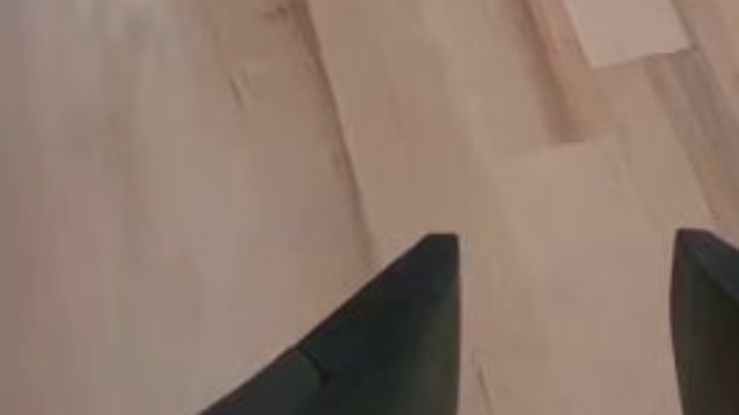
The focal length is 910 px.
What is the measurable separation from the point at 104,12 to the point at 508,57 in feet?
0.467

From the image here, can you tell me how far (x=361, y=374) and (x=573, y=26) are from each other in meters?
0.278

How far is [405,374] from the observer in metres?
0.070

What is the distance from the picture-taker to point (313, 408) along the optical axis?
6.5 cm

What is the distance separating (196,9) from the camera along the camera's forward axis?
324mm

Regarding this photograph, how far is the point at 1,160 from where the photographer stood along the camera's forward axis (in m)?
0.303

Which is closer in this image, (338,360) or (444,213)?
(338,360)

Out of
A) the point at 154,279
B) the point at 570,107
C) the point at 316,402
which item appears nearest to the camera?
the point at 316,402

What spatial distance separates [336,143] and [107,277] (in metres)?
0.082

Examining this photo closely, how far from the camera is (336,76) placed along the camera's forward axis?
31.6 centimetres

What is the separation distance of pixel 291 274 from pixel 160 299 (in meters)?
0.039

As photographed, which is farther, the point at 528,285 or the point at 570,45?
the point at 570,45

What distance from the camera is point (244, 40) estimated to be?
320mm

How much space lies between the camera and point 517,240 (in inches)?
11.67

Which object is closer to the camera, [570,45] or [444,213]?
[444,213]

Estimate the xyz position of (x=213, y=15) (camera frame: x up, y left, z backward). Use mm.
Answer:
(68, 54, -324)

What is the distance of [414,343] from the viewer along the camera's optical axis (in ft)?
0.245

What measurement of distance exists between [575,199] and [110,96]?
159 millimetres

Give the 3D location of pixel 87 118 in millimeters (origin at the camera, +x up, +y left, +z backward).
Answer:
(30, 91, -309)

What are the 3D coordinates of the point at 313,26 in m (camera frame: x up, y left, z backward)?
(0.065, 0.019, -0.323)

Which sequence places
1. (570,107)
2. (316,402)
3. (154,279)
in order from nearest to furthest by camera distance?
(316,402)
(154,279)
(570,107)

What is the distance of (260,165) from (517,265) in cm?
9.0

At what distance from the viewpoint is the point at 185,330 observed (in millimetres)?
285
